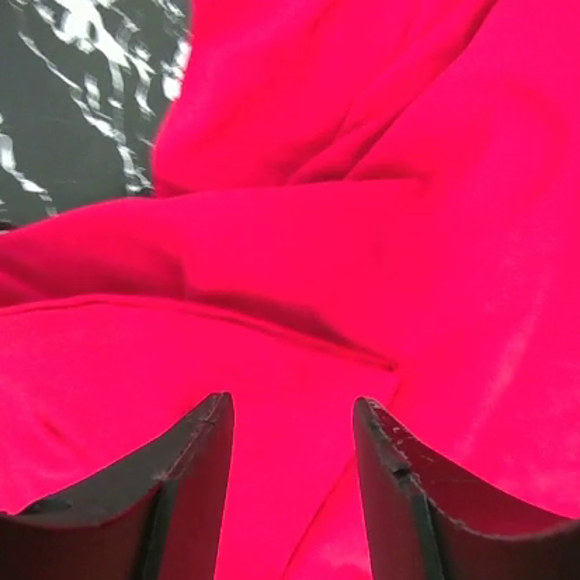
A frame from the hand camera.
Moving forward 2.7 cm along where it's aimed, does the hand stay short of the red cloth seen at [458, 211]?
Yes.
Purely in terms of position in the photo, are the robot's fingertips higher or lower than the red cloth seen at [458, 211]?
Lower.
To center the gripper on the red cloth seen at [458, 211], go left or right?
Right.
